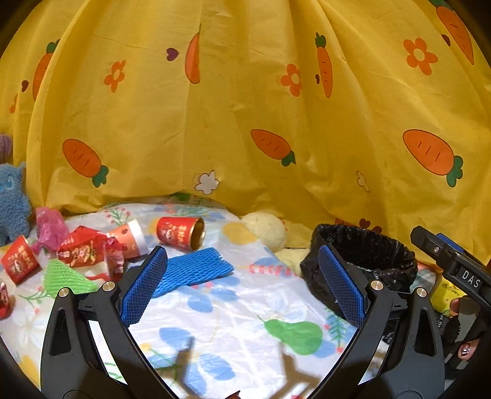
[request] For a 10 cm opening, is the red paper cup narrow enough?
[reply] Yep
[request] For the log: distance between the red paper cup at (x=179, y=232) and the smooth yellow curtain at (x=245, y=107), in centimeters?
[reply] 38.5 cm
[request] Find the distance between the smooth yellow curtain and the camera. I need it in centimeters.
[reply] 49.9 cm
